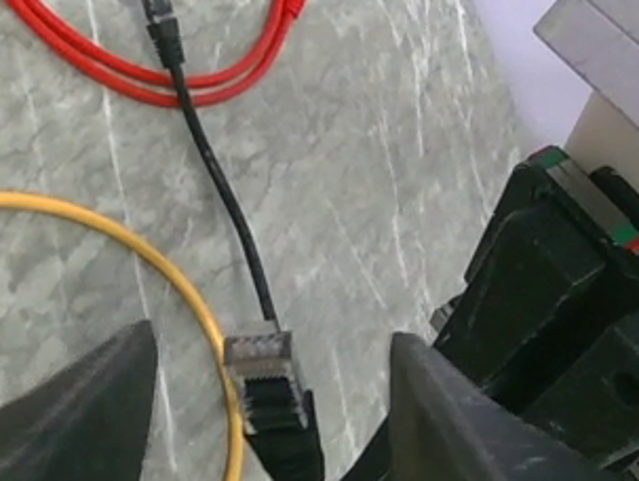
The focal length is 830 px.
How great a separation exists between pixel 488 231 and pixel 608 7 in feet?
0.229

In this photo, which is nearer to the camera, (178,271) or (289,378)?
(289,378)

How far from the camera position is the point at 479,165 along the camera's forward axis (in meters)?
0.663

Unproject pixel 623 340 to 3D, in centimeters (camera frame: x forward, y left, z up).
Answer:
(15.6, -5.7, -1.9)

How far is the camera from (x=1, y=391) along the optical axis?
1.014 ft

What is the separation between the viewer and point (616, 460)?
0.546 ft

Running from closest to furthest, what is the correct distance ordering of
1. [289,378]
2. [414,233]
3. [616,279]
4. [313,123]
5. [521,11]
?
[289,378], [616,279], [313,123], [414,233], [521,11]

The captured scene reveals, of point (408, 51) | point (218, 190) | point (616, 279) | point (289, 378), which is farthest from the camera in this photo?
point (408, 51)

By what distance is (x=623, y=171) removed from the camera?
176 millimetres

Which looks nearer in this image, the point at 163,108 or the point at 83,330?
the point at 83,330

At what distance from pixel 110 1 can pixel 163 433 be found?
8.06 inches

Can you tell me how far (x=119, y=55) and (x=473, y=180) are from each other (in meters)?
0.337

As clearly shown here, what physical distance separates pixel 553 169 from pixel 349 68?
1.246 feet

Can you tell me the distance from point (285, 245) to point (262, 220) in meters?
0.021

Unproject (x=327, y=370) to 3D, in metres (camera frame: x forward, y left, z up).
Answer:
(0.461, -0.005, -0.072)

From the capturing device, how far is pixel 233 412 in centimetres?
39.5

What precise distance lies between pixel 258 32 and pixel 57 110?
0.514 feet

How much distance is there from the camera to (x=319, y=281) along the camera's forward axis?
47.1 cm

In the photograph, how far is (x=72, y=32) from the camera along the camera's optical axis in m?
0.363

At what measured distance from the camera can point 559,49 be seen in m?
0.134

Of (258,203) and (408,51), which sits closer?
(258,203)

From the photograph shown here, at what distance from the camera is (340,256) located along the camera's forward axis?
19.39 inches

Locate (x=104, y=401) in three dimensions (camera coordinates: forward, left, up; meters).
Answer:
(0.111, 0.029, -0.022)
